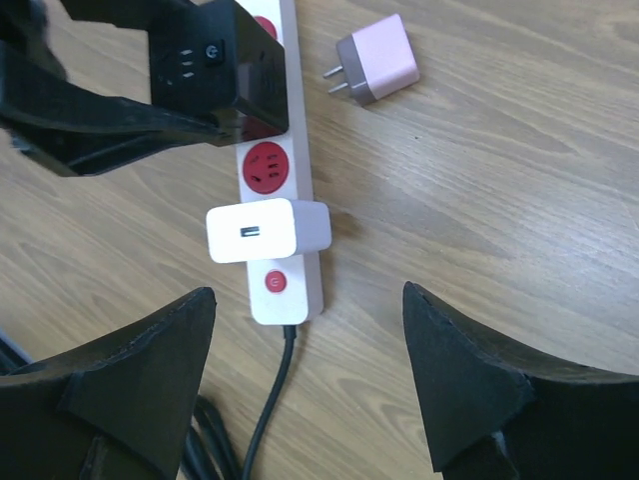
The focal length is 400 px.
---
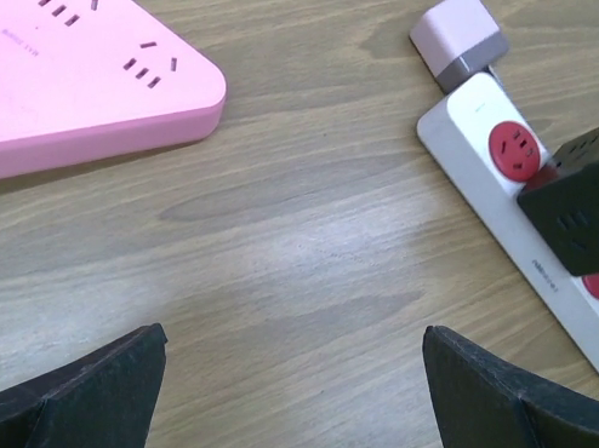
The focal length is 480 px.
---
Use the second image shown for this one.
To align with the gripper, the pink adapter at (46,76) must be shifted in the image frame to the right.
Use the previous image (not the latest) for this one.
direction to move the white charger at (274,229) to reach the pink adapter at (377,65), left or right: right
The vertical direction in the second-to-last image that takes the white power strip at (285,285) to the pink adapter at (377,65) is up.
